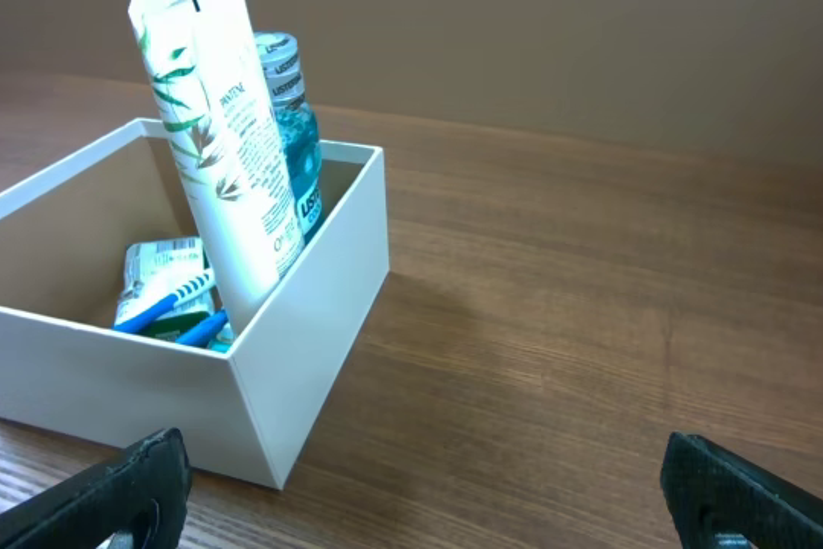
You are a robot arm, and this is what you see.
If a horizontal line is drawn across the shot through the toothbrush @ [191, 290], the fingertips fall below it.
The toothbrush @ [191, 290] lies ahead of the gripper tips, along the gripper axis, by 209 millimeters.
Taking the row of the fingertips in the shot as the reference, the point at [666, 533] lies below it.
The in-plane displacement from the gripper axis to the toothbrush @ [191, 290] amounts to 160 millimeters to the left and 70 millimeters down.
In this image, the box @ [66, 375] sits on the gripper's left.
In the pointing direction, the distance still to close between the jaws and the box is 107 millimeters.
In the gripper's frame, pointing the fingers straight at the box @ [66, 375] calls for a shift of 168 millimeters to the left and 62 millimeters down.
